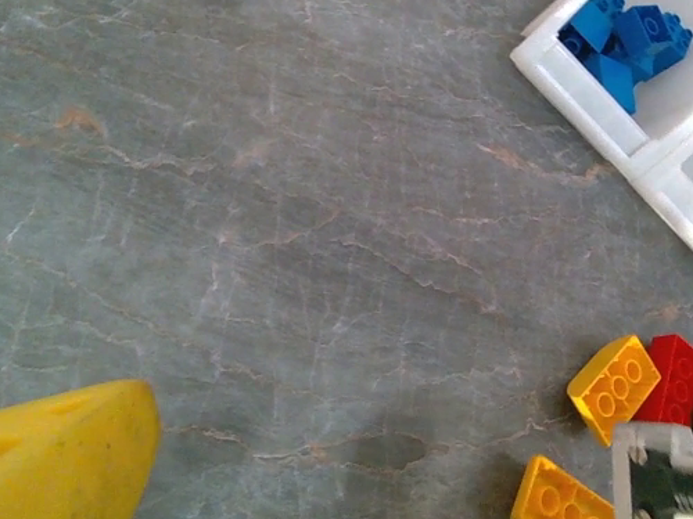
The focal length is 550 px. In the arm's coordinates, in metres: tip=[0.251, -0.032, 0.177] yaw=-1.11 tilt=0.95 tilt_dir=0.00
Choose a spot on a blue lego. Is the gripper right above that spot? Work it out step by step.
Blue lego: at (613, 74)
Where the gripper would land: (217, 411)
Offset right in the picture ≈ 0.236 m
Offset up in the picture ≈ 0.221 m
Picture right, in the arm's axes = (cos(yaw), sin(yaw)) = (cos(-1.11), sin(-1.11)) = (0.445, -0.896)
Picture up, in the arm's axes = (-sin(yaw), cos(yaw)) = (0.896, 0.445)
Move = offset right × picture right + offset up × picture up = 0.236 × (0.445, -0.896) + 0.221 × (0.896, 0.445) = (0.303, -0.113) m
Target = tip + move = (0.251, -0.032) + (0.303, -0.113) = (0.554, -0.145) m
Length of the move = √(0.303² + (-0.113)²) = 0.323 m
Lined up (within 0.02 m)? 0.323 ≥ 0.02, so no
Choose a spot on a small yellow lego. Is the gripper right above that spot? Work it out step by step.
Small yellow lego: at (617, 381)
Where the gripper would land: (217, 411)
Offset right in the picture ≈ 0.222 m
Offset up in the picture ≈ 0.015 m
Picture right, in the arm's axes = (cos(yaw), sin(yaw)) = (cos(-1.11), sin(-1.11)) = (0.445, -0.896)
Picture up, in the arm's axes = (-sin(yaw), cos(yaw)) = (0.896, 0.445)
Move = offset right × picture right + offset up × picture up = 0.222 × (0.445, -0.896) + 0.015 × (0.896, 0.445) = (0.112, -0.192) m
Target = tip + move = (0.251, -0.032) + (0.112, -0.192) = (0.363, -0.224) m
Length of the move = √(0.112² + (-0.192)²) = 0.222 m
Lined up (within 0.02 m)? 0.222 ≥ 0.02, so no
